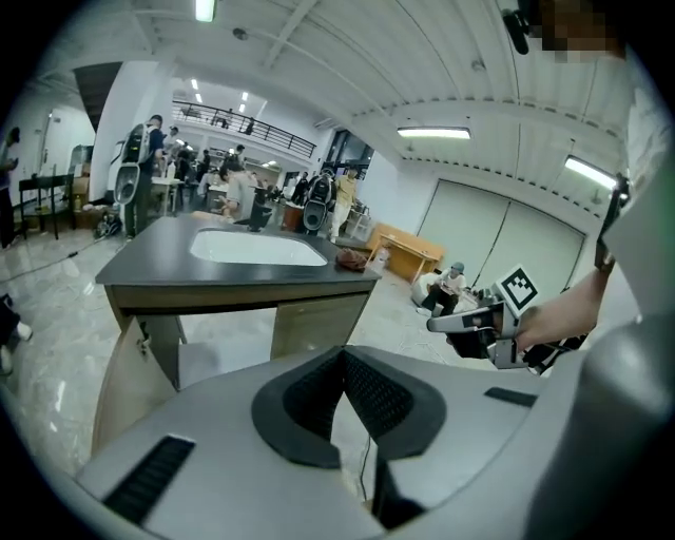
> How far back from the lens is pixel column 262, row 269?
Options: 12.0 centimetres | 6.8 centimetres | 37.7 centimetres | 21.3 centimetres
37.7 centimetres
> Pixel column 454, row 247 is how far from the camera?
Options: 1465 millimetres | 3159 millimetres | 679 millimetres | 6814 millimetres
3159 millimetres
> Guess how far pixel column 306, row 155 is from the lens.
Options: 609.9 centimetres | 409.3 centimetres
609.9 centimetres
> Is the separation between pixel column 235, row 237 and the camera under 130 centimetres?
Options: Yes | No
Yes
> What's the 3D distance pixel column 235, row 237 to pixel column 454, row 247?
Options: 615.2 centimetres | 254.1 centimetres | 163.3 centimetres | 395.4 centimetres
395.4 centimetres
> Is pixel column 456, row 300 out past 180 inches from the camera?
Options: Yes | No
No
